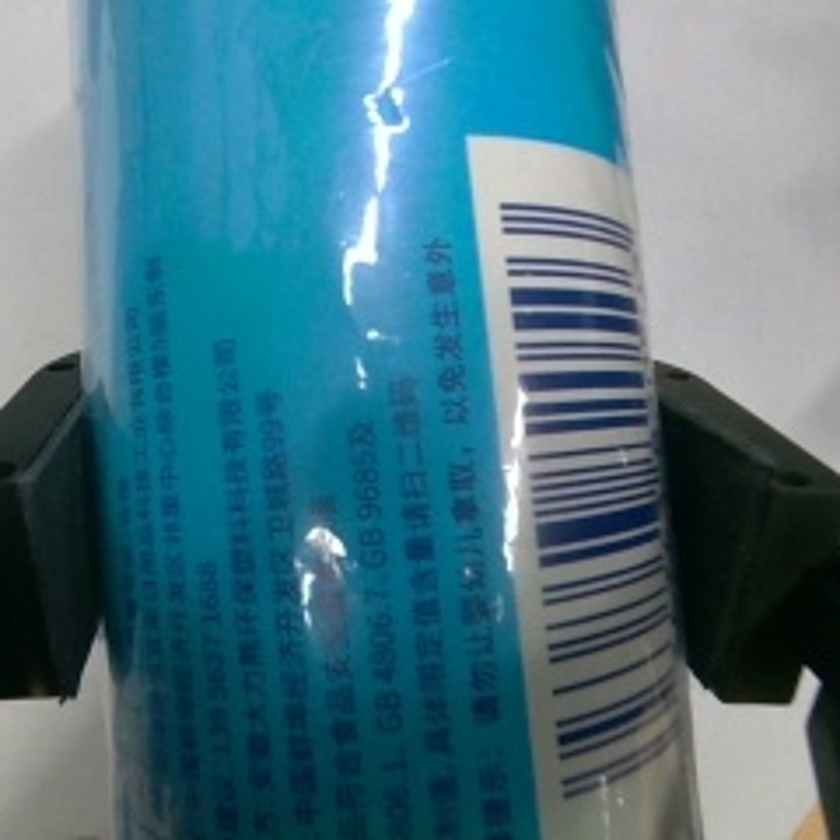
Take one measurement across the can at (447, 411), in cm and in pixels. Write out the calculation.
Actual size ≈ 5.9 cm
Endpoints: (92, 438), (651, 397)
Apparent size = √((651 - 92)² + (438 - 397)²) = 561 px
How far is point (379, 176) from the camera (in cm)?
6.9
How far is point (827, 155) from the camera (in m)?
0.227
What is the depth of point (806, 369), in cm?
21.3
